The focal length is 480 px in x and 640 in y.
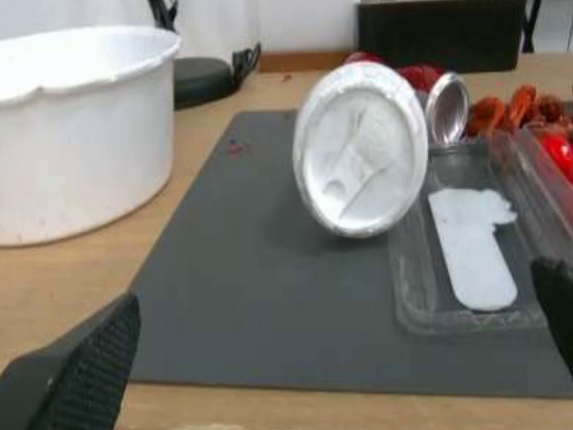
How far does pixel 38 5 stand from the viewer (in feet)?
2.747

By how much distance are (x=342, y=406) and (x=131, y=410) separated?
102 millimetres

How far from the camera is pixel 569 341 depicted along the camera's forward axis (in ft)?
0.327

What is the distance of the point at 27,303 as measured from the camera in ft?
1.014

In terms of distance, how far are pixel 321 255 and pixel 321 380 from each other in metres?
0.098

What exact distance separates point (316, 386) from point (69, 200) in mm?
231

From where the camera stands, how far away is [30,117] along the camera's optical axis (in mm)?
320

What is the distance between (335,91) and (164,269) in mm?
145

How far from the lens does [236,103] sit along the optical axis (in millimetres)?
637

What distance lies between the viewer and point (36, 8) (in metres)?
0.839

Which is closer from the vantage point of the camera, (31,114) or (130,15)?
(31,114)

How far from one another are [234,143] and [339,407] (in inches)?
12.93

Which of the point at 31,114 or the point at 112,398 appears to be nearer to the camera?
the point at 112,398

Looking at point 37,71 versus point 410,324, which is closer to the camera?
point 410,324

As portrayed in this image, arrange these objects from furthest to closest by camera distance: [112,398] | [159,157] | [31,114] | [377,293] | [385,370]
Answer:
[159,157] → [31,114] → [377,293] → [385,370] → [112,398]

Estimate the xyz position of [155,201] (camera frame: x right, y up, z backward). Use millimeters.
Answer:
(-114, 8, -416)

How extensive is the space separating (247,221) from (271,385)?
151mm

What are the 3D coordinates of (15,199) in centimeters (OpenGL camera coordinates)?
(-19.7, 0.8, -34.5)

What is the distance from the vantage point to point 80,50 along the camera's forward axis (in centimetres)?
50.4

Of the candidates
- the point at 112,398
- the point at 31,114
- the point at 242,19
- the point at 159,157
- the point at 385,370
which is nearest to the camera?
the point at 112,398

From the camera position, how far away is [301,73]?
753mm

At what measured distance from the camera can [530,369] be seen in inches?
8.71

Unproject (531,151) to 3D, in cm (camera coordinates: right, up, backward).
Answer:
(18.1, 3.5, -34.9)
